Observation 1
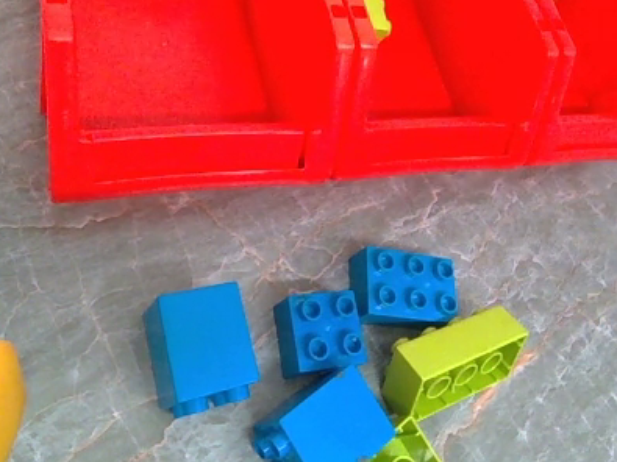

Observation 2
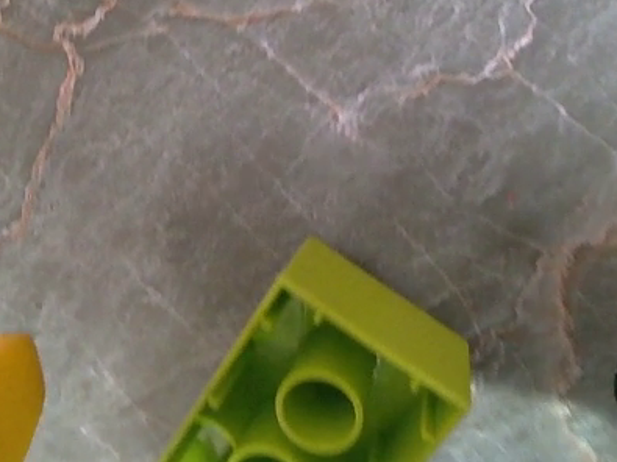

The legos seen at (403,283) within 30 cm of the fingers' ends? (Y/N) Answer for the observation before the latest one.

Y

